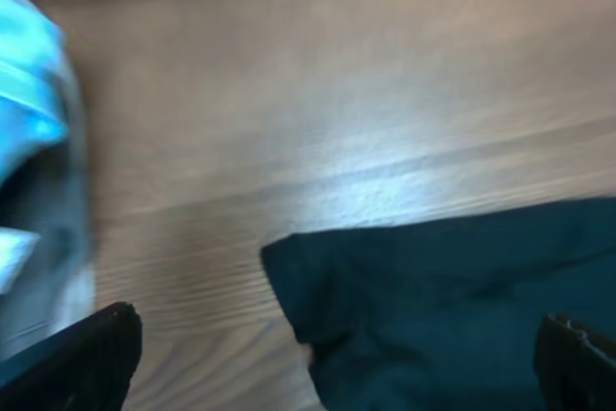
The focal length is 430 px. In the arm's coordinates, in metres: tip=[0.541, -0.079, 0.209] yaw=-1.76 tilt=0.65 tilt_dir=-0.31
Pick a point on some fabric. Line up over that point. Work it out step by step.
Fabric: pixel (415, 300)
Where the gripper would land: (310, 279)
Gap right in the picture ~ 0.075 m
Gap up in the picture ~ -0.014 m
Picture right, in the arm's axes = (cos(yaw), sin(yaw)) = (cos(-1.76), sin(-1.76)) = (-0.188, -0.982)
Picture up, in the arm's axes = (-sin(yaw), cos(yaw)) = (0.982, -0.188)
Move = gap right * picture right + gap up * picture up = 0.075 * (-0.188, -0.982) + (-0.014) * (0.982, -0.188) = (-0.028, -0.071) m
Target = tip + move = (0.541, -0.079) + (-0.028, -0.071) = (0.513, -0.150) m
Distance to move = sqrt((-0.028)**2 + (-0.071)**2) = 0.076 m
Already lined up (within 0.02 m)? 0.076 >= 0.02, so no
